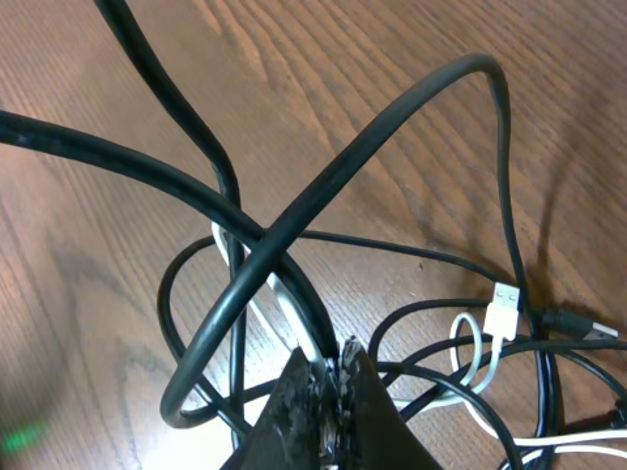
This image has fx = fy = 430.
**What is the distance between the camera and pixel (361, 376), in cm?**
7.7

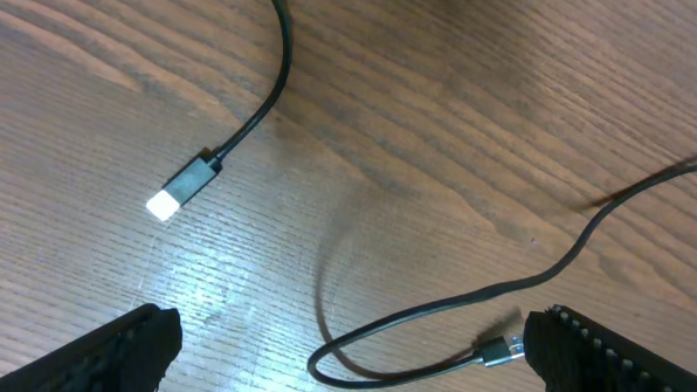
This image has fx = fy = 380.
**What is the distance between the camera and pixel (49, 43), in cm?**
19.2

